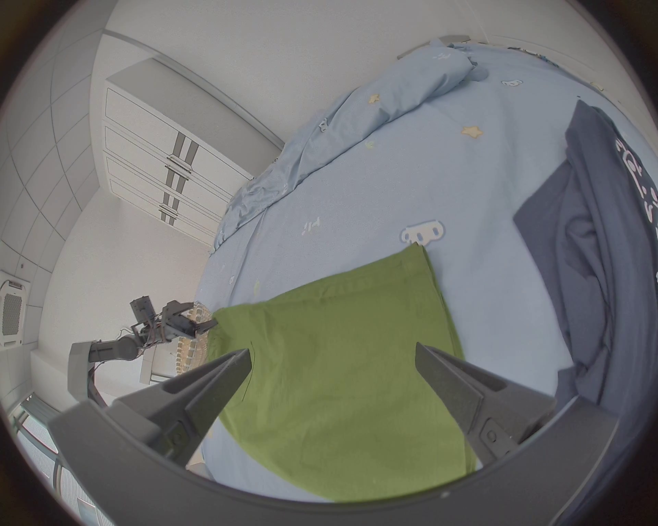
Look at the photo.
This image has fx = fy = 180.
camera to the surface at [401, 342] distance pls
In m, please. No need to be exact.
0.15 m
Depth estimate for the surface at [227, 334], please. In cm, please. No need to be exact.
37 cm
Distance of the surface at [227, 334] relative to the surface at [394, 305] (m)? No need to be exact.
0.38 m
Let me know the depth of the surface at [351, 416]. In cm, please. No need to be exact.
14 cm
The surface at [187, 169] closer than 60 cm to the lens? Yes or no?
No
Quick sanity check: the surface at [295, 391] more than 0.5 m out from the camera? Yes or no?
No
